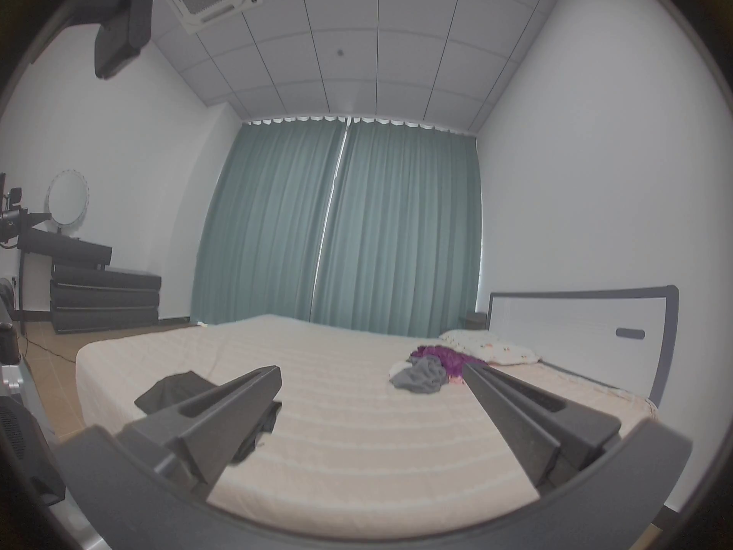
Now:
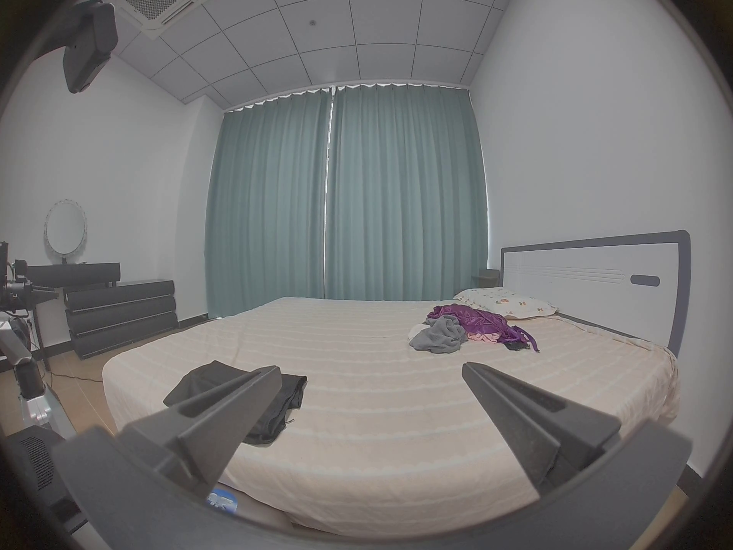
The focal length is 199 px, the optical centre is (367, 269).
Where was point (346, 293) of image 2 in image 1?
[332, 319]
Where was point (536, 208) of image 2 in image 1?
[527, 257]
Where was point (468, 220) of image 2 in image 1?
[461, 262]
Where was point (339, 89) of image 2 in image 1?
[354, 120]
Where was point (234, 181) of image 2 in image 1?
[240, 191]
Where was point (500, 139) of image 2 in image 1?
[500, 187]
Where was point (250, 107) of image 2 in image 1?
[268, 123]
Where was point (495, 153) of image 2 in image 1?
[493, 200]
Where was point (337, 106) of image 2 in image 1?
[350, 137]
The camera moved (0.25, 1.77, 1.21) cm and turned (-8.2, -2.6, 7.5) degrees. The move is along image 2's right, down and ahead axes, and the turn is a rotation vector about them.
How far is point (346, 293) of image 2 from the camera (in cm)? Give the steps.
Same point in image 1: (332, 319)
Lens distortion: small
Without the rotation = (332, 319) rotated by (8.2, 2.6, -7.5) degrees = (347, 293)
Parallax in x = 347 - 346 = 1 px, too small to triangulate
Depth by eye ≈ 196.9 cm
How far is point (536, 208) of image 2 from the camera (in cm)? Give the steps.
Same point in image 1: (527, 257)
Lens distortion: too large to triangulate
Depth by eye ≈ 111.5 cm
